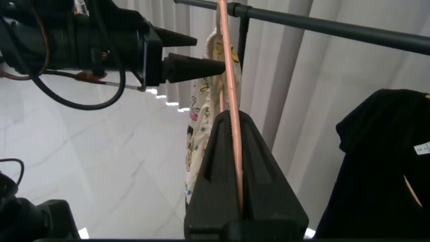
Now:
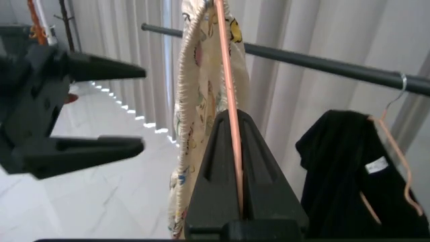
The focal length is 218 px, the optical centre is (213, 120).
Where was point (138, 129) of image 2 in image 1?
[161, 108]
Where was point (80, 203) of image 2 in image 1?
[110, 173]
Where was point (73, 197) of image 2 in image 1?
[104, 168]
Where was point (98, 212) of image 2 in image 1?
[127, 182]
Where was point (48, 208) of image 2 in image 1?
[83, 176]
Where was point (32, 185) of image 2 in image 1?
[68, 155]
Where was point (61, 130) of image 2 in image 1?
hidden
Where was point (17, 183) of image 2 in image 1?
[56, 152]
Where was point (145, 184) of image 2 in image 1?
[170, 159]
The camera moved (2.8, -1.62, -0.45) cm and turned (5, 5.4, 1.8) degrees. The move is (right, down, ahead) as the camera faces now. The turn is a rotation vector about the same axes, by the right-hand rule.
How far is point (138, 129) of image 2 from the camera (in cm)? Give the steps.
In image 1: (161, 108)
Lens distortion: small
With the camera's turn undone = (161, 108) rotated by (-5, -5.4, -1.8) degrees = (139, 129)
Shift in x = 139 - 138 = 1 px, too small to triangulate
Estimated depth ≈ 216.3 cm
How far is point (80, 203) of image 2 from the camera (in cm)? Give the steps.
In image 1: (110, 173)
Lens distortion: small
With the camera's turn undone = (110, 173) rotated by (-5, -5.4, -1.8) degrees = (83, 201)
Shift in x = 83 - 80 = 3 px, too small to triangulate
Estimated depth ≈ 139.0 cm
